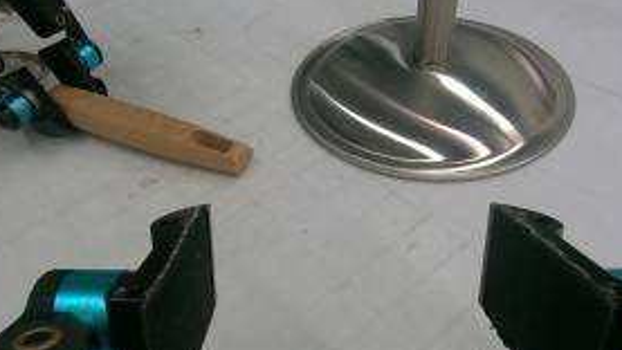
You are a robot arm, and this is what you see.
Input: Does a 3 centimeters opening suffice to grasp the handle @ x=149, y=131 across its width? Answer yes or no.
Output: yes
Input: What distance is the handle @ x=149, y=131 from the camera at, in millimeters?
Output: 235
